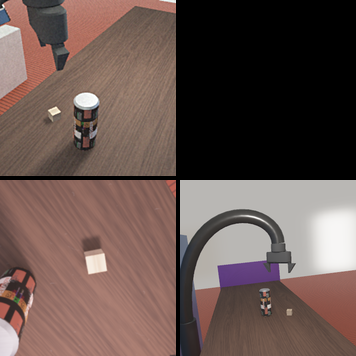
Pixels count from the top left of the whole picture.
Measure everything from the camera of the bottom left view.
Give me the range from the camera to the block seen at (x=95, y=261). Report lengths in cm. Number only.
28
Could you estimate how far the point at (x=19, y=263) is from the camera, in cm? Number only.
29
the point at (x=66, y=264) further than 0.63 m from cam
Nope
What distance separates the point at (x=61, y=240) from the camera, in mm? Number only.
288
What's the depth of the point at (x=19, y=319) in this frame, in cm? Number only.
20
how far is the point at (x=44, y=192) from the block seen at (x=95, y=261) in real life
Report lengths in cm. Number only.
11
